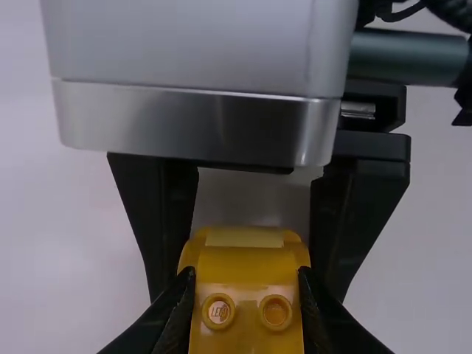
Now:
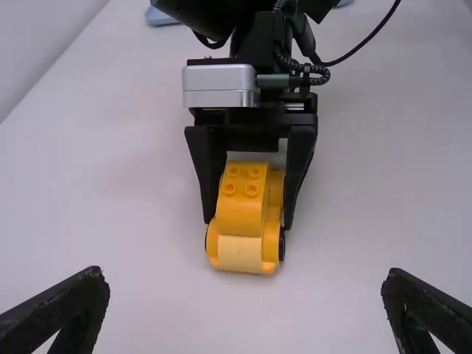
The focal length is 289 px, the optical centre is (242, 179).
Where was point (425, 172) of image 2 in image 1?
out of view
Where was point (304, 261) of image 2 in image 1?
out of view
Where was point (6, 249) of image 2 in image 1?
out of view
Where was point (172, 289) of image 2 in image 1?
out of view
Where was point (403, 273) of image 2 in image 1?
on the gripper
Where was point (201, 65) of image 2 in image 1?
moved
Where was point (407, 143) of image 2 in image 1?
out of view
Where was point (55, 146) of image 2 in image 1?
out of view
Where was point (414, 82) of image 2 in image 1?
out of view
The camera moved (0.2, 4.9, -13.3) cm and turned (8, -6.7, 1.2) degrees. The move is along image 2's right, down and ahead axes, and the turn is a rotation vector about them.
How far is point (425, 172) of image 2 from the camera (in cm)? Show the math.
Same point in image 1: out of view, so can't triangulate
Estimated depth ≈ 26.0 cm
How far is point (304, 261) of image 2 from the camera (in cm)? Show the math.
Same point in image 1: out of view, so can't triangulate
Estimated depth ≈ 22.9 cm
